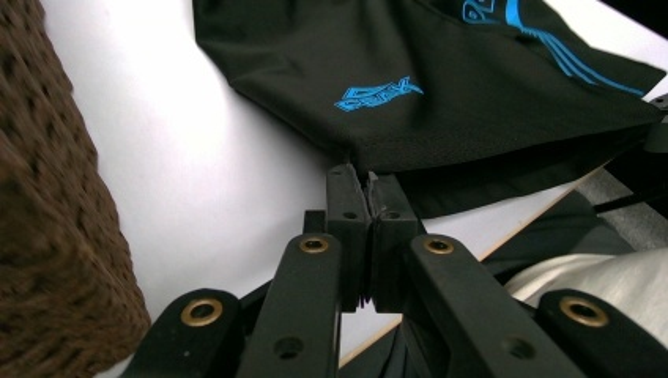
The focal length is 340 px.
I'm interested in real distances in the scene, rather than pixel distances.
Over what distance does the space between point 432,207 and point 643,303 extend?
132 millimetres

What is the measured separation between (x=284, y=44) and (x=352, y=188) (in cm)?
17.9

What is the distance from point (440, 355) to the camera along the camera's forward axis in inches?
2.53

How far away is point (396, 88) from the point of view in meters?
0.228

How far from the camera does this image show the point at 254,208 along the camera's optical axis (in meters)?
0.177

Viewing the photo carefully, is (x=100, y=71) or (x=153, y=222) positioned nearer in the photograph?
(x=153, y=222)

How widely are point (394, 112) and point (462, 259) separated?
15.5cm

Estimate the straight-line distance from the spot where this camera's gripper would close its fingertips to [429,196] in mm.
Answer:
93

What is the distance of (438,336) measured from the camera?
65 millimetres

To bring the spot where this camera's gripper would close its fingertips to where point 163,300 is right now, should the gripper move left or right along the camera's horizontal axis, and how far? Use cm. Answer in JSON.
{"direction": "left", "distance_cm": 8.2}

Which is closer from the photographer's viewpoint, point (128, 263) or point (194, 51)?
point (128, 263)

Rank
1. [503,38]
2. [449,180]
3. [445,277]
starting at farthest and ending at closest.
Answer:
[503,38], [449,180], [445,277]

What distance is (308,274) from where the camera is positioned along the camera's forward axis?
66 mm

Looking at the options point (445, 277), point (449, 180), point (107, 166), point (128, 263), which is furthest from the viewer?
point (449, 180)

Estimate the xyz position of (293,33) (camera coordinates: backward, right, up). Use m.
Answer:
(-0.252, -0.030, 0.115)

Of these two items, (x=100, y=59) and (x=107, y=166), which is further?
(x=100, y=59)

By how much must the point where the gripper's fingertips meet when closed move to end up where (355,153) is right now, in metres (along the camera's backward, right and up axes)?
(-0.041, 0.000, 0.023)

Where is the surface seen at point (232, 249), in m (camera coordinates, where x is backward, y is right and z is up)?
(-0.163, -0.048, -0.029)

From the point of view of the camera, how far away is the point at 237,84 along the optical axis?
0.217 metres

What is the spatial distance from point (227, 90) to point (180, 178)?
72 mm

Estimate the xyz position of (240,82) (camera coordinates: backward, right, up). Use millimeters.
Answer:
(-217, -59, 68)

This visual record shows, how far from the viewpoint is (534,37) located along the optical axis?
29.5 cm

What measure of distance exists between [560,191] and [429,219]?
0.107 metres

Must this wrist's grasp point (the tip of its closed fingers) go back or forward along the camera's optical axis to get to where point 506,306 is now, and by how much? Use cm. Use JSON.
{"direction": "back", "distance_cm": 5.7}

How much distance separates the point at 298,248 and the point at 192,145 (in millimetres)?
140

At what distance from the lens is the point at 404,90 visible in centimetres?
22.9

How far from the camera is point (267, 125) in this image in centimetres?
21.0
